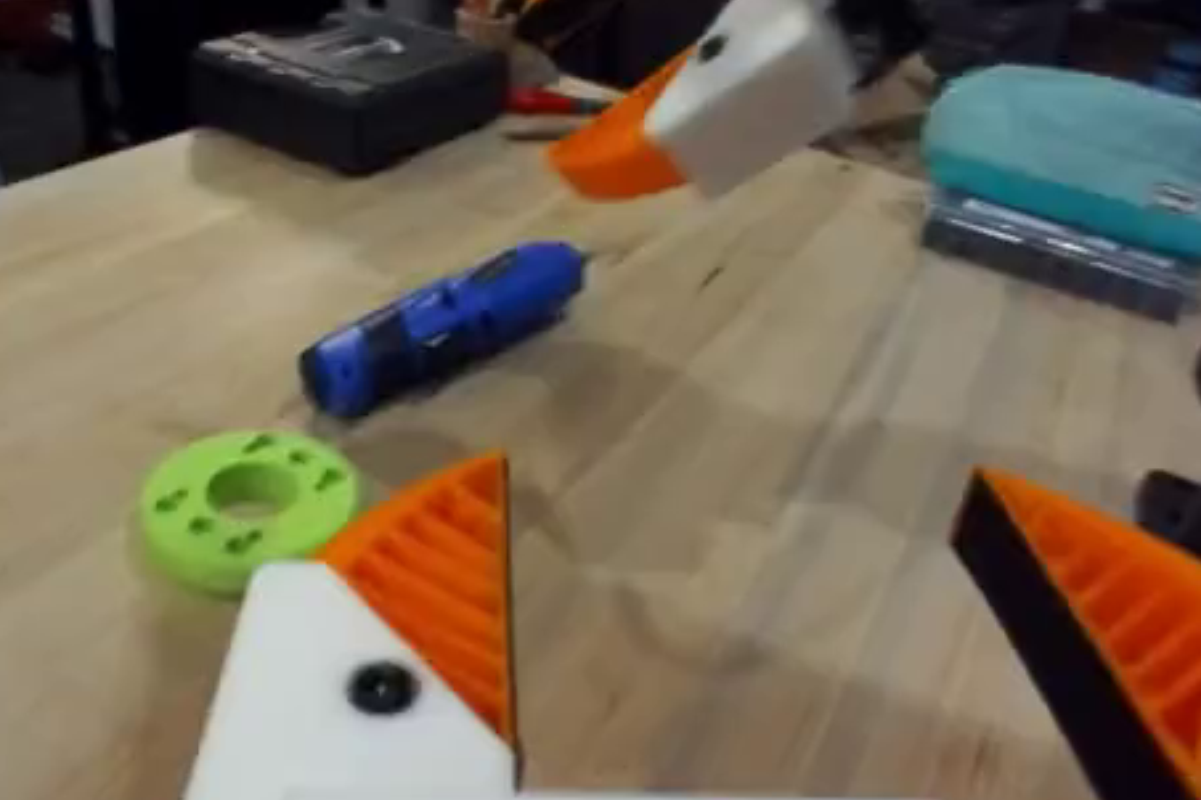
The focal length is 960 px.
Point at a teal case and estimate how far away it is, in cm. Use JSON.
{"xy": [1080, 147], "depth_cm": 71.8}
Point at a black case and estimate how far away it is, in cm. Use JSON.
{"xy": [361, 91], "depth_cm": 69.6}
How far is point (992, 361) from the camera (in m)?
0.62
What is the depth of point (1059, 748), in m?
0.37
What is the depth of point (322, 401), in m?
0.47
